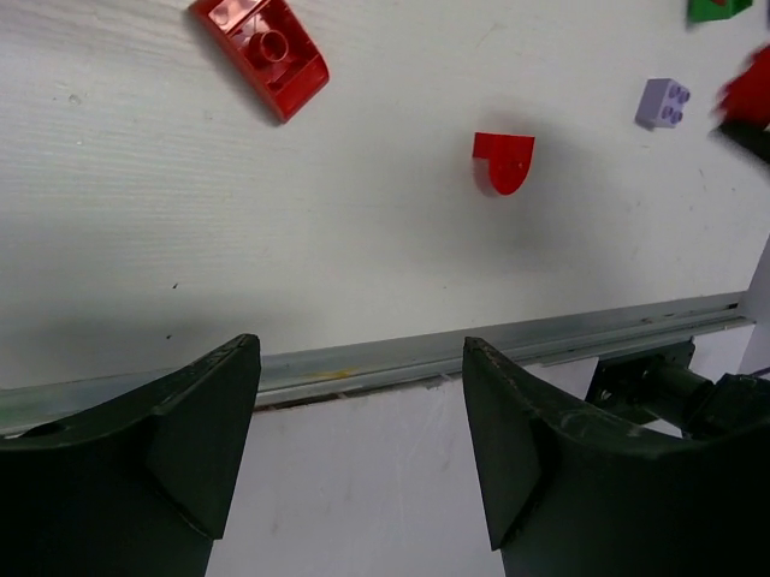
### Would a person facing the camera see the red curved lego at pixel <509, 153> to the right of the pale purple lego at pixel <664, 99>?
yes

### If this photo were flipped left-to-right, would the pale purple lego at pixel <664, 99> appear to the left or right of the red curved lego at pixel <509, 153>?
left

